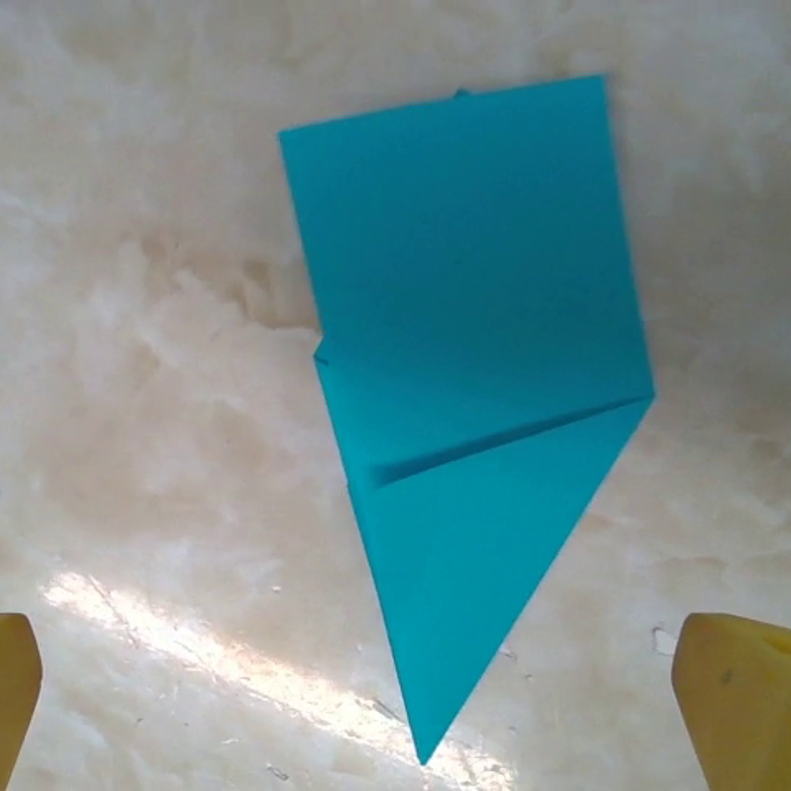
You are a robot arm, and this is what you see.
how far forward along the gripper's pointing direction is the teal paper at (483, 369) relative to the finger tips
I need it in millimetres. approx. 107 mm
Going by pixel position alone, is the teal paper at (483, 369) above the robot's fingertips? yes
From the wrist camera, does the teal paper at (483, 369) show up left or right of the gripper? right
